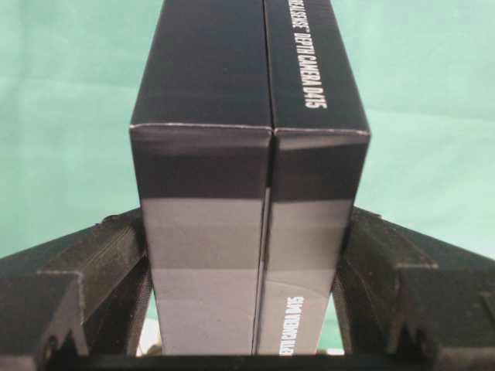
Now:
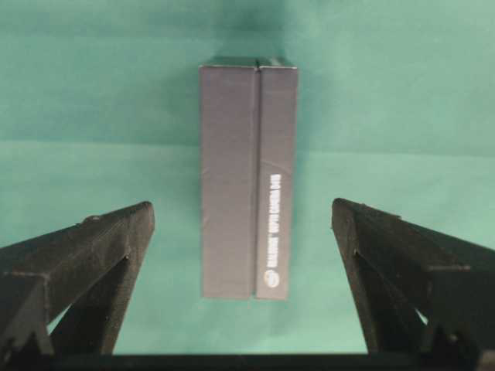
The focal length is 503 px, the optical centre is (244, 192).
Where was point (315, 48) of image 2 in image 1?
[348, 18]
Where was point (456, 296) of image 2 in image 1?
on the gripper
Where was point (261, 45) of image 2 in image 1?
hidden
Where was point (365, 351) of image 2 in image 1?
hidden
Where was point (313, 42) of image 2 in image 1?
[347, 12]
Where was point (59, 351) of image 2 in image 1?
on the gripper
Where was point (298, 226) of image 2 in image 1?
hidden
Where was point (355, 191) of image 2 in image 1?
[375, 147]
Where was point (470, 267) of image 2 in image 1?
on the gripper
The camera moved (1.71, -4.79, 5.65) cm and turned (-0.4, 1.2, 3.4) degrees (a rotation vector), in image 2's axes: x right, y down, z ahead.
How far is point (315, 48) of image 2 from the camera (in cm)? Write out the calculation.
In image 1: (348, 18)
Lens distortion: small
Without the rotation = (348, 18) rotated by (0.4, -1.2, -3.4) degrees = (327, 9)
Parallax in y = 9 - 48 = -39 px
Pixels from centre = 9 - 192 = -183 px
Depth = (focal length * move down - pixels from centre * move ahead) / parallax = (503 * (-4.79) - (-183) * 5.65) / (-39) = (-2409.37 - (-1033.95)) / (-39) = -1375.42 / (-39) = 35.3 cm
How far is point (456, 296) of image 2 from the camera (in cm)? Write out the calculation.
In image 1: it moves with the camera, so can't triangulate
Depth by eye ~ 8.4 cm
